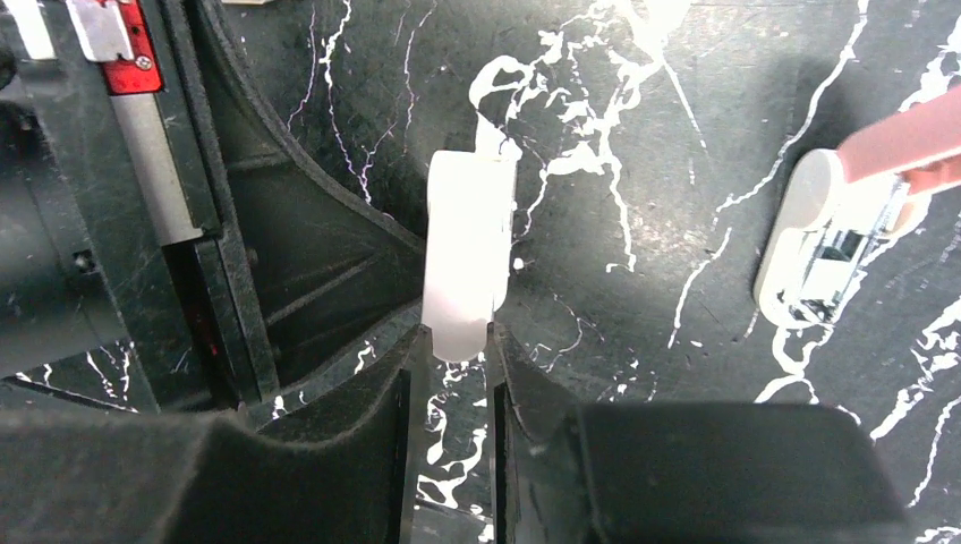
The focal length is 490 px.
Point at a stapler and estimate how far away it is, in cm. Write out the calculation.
Location: (862, 186)
Edges: (808, 153), (900, 236)
Apparent size = √((900 - 808)² + (236 - 153)²) = 124 px
Actual size ≈ 3.7 cm
Depth = focal length · actual size / apparent size = 490 · 3.7 / 124 = 14.6 cm
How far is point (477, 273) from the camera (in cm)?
15.2
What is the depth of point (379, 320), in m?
0.163
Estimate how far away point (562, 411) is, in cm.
8.0
